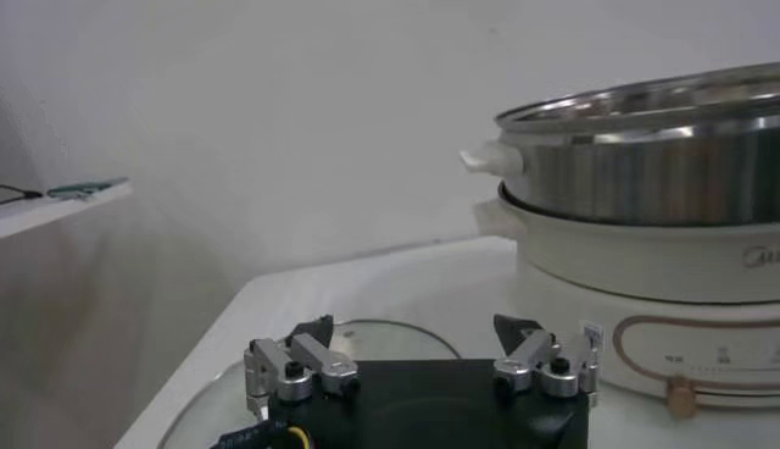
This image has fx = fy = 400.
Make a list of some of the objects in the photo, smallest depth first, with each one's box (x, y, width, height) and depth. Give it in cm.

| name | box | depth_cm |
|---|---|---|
| stainless steel steamer pot | [490, 63, 290, 164] | 22.7 |
| white electric cooker | [461, 63, 319, 354] | 25.5 |
| white shelf | [0, 182, 132, 56] | 42.7 |

